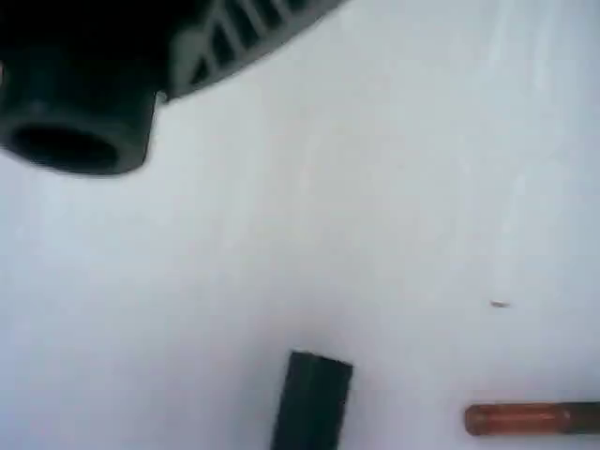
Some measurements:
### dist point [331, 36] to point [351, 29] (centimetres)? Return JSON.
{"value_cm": 1.3}

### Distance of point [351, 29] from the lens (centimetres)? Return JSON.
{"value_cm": 26.4}

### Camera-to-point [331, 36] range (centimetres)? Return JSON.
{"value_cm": 26.5}

